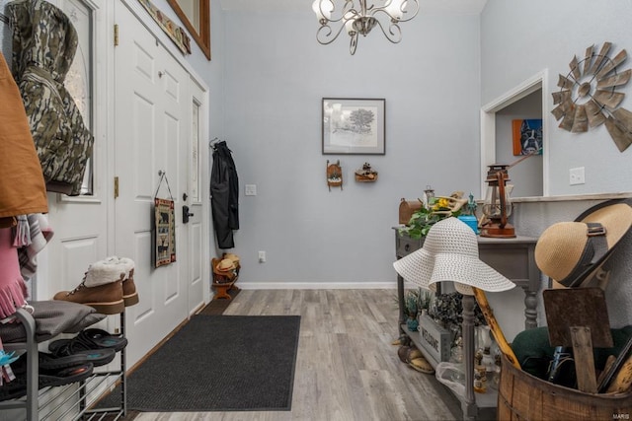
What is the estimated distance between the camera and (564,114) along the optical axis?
8.19ft

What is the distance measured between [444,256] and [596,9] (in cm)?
235

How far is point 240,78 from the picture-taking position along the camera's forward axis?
373cm

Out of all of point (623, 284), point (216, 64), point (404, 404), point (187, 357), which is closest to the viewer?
point (623, 284)

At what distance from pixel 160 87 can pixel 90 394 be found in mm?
1876

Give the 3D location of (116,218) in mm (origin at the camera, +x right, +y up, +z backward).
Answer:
(-1073, -42, -1767)

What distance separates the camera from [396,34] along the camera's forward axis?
371 centimetres

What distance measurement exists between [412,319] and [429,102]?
8.76 ft

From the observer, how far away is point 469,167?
3777 mm

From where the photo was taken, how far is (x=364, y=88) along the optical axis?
3752mm

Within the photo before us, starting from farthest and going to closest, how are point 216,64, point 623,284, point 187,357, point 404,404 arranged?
point 216,64 > point 187,357 > point 404,404 > point 623,284

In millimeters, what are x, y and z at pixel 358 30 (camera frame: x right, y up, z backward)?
(289, 1217, -2217)

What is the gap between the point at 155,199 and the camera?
6.91 ft

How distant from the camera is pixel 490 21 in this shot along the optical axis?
3.57 m

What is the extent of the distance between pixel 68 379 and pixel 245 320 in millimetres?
1691

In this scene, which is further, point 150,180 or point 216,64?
point 216,64

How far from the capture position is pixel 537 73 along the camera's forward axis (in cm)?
280

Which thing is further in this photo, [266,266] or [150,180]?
[266,266]

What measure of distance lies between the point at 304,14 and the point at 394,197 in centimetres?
230

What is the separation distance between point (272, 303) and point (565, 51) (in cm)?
322

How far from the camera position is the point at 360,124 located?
372 centimetres

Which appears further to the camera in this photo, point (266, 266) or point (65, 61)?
point (266, 266)

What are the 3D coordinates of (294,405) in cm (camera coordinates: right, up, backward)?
(-10, -91, -153)
